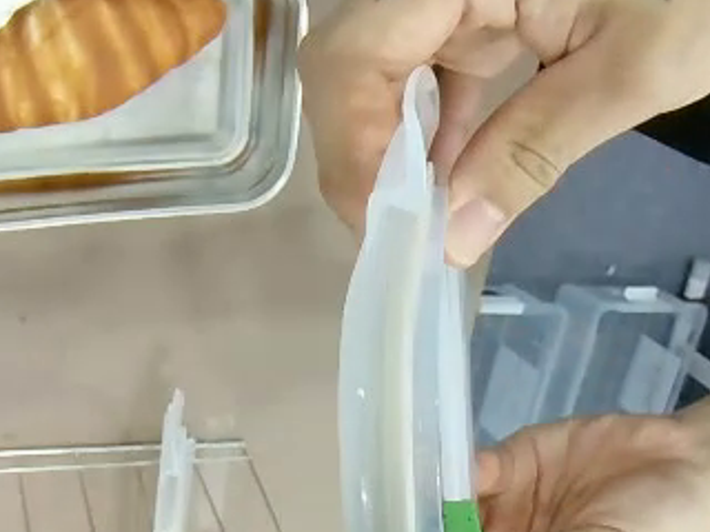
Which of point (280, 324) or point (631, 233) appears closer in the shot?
point (280, 324)

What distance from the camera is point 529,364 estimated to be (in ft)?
5.815

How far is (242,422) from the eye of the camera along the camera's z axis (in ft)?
1.650

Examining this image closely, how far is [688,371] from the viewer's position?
6.392 feet

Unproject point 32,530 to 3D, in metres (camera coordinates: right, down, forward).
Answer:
(-0.213, 0.163, 0.475)

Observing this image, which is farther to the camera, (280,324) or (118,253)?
(280,324)

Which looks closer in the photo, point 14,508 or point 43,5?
point 43,5

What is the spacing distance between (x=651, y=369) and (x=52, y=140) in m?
1.806

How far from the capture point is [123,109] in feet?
1.355

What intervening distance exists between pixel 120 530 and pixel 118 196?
225 millimetres

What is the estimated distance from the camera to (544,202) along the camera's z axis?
167.2cm

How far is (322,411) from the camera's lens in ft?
1.710

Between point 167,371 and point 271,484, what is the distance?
0.114 meters

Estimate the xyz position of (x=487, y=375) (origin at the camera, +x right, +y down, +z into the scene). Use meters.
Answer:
(0.292, 0.242, 1.760)

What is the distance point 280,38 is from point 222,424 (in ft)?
0.778

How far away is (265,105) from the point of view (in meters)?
0.440

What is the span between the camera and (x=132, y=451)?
48.3 cm
